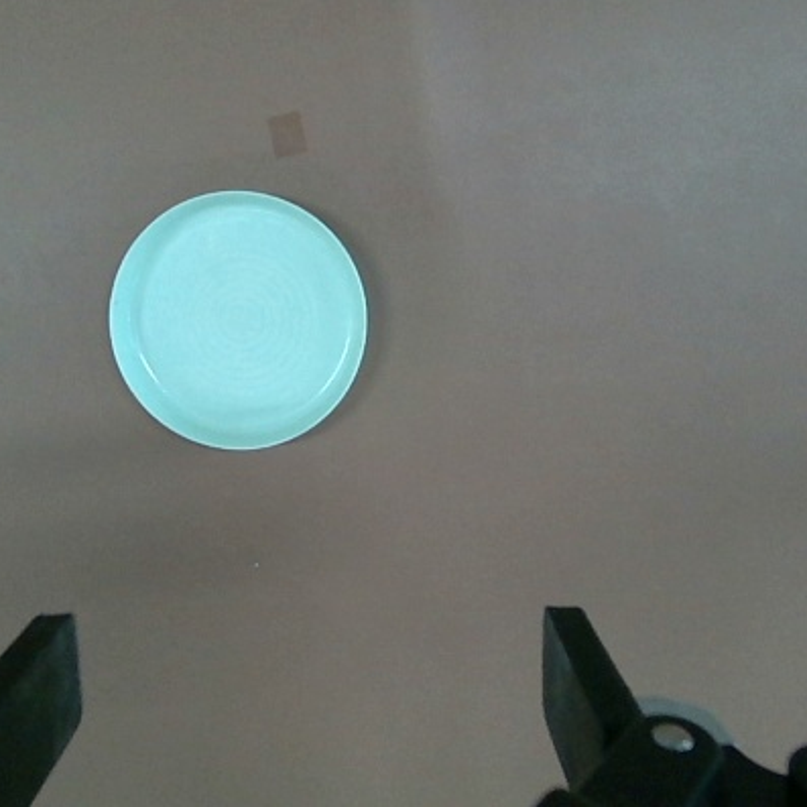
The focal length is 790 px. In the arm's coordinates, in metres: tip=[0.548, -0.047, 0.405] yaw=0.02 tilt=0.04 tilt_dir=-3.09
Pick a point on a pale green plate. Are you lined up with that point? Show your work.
Pale green plate: at (240, 320)
Where the gripper would land: (374, 362)
Gap right in the picture ≈ -0.096 m
Gap up in the picture ≈ 0.033 m
Picture right, in the arm's axes = (cos(yaw), sin(yaw)) = (cos(0.02), sin(0.02)) = (1.000, 0.020)
Picture up, in the arm's axes = (-sin(yaw), cos(yaw)) = (-0.020, 1.000)
Move = gap right × picture right + gap up × picture up = -0.096 × (1.000, 0.020) + 0.033 × (-0.020, 1.000) = (-0.097, 0.031) m
New position = tip + move = (0.548, -0.047) + (-0.097, 0.031) = (0.451, -0.016) m
Distance to move = √((-0.097)² + 0.031²) = 0.102 m
Lined up (within 0.02 m)? 0.102 ≥ 0.02, so no
